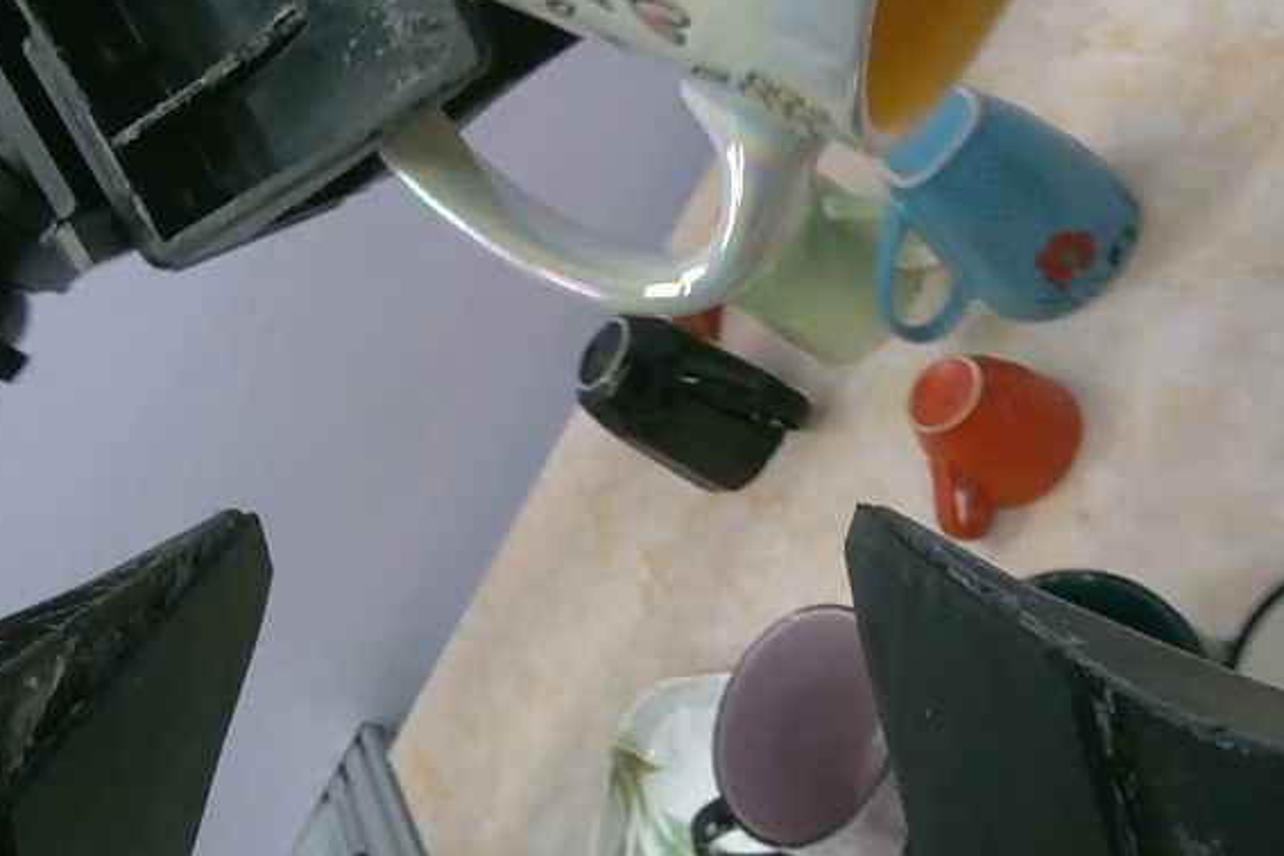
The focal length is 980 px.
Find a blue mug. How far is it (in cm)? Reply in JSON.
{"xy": [1017, 204], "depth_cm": 41.8}
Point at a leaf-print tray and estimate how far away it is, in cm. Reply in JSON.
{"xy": [657, 766], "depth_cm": 53.6}
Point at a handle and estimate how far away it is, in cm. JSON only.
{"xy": [651, 284], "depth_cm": 15.5}
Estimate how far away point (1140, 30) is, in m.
0.494
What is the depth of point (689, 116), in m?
0.853
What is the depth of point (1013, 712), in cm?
9.5
